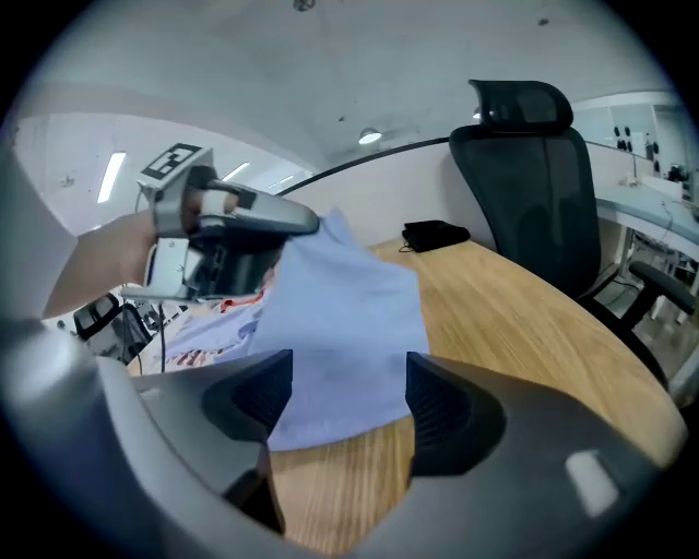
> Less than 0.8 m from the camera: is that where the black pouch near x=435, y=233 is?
Yes
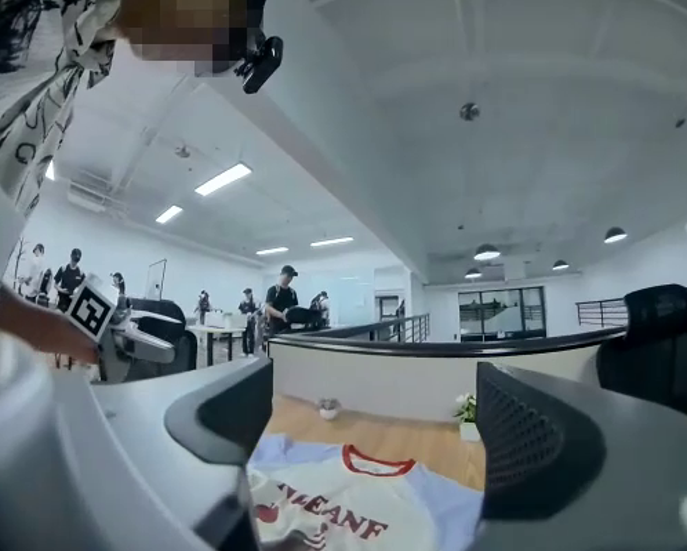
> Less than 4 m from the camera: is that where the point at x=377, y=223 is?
Yes
